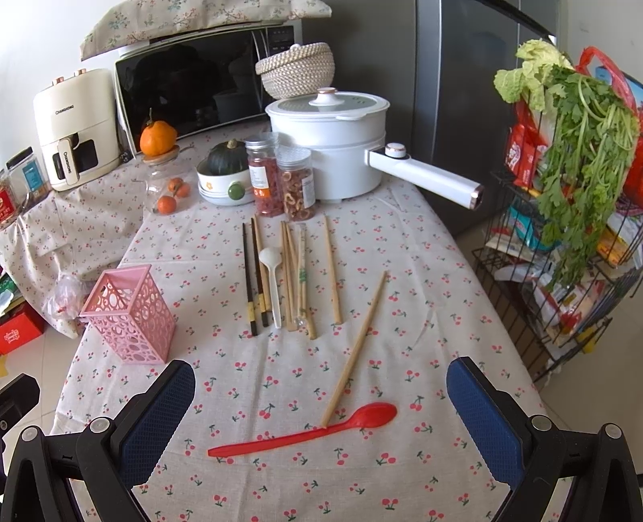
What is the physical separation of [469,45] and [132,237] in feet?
3.358

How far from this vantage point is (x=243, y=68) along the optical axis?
0.595m

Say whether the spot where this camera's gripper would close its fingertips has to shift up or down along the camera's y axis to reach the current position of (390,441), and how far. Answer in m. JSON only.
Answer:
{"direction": "down", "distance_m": 0.124}

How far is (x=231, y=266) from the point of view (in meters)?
0.444

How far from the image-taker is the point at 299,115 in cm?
44.1

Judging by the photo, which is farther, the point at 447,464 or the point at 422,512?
the point at 447,464

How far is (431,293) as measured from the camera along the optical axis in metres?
0.383

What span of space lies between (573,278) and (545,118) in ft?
0.753

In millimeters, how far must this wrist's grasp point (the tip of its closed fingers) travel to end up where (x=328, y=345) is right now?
211

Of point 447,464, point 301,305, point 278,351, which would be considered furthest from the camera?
point 301,305

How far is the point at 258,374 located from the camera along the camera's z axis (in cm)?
30.7

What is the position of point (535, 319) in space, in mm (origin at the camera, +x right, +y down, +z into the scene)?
(389, 90, 435)

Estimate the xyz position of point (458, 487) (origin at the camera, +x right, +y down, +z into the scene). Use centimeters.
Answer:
(12.1, 19.5, 19.1)

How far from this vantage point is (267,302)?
1.247 feet

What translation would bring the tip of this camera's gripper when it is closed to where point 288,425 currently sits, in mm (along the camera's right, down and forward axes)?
(-35, 116, 132)

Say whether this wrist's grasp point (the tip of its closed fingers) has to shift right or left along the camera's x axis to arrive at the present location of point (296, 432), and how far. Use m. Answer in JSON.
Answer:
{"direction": "left", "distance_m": 0.027}

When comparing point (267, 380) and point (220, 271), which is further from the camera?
point (220, 271)

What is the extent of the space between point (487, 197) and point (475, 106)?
40.6 centimetres

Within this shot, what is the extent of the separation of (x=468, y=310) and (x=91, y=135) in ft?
2.876

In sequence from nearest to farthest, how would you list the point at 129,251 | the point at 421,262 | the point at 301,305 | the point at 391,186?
the point at 301,305, the point at 421,262, the point at 129,251, the point at 391,186

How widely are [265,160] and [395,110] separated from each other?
42.4 cm

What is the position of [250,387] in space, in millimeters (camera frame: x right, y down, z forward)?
(-77, 126, 295)

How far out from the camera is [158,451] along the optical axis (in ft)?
0.223

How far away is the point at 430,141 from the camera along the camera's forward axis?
2.100 ft

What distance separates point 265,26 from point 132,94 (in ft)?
1.181

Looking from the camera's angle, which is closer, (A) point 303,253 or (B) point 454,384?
(B) point 454,384

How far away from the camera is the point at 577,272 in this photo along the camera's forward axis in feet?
0.929
